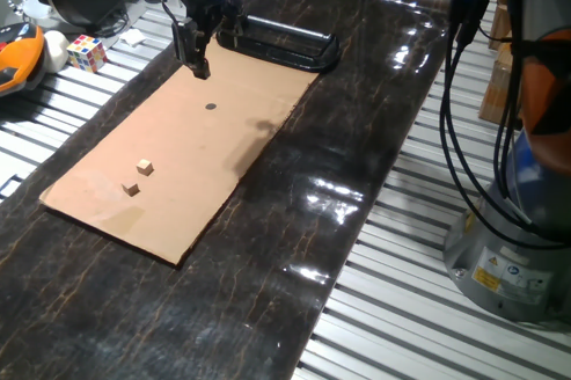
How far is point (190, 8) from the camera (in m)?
0.734
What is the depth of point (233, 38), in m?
0.851
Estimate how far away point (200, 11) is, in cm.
74.2
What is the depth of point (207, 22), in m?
0.759
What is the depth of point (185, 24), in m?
0.732
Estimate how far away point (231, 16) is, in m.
0.807
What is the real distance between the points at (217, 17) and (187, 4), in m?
0.063
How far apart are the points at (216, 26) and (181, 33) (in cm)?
7.5
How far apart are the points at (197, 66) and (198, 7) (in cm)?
9.0
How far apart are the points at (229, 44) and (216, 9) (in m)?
0.095
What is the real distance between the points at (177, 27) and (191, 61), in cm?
5.3
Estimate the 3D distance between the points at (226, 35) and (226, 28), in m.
0.014
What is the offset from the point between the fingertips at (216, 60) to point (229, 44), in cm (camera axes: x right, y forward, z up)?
2.0, 2.3, 3.1
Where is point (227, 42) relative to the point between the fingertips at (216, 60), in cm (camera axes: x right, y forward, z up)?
1.6, 2.1, 3.4
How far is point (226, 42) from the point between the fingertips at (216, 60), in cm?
4.4
